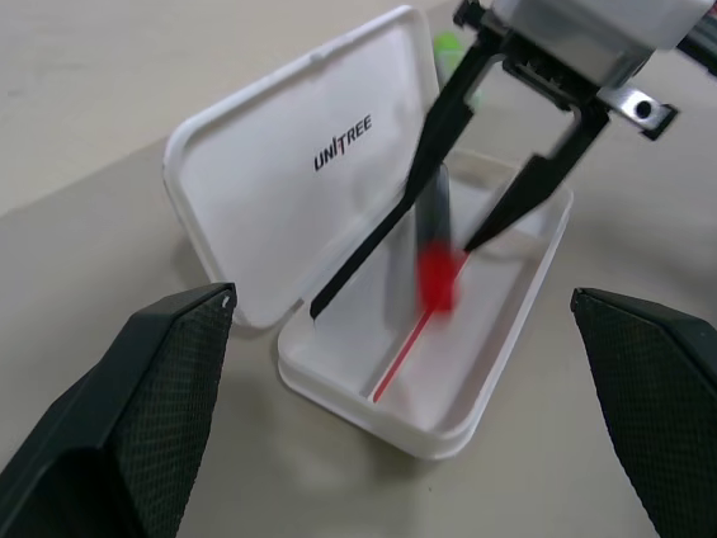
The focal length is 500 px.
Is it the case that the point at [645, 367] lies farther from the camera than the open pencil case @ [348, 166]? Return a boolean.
false

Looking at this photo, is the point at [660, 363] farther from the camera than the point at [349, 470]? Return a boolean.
false

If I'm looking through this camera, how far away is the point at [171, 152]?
127mm

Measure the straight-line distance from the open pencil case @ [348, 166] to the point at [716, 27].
128mm

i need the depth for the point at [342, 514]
157mm

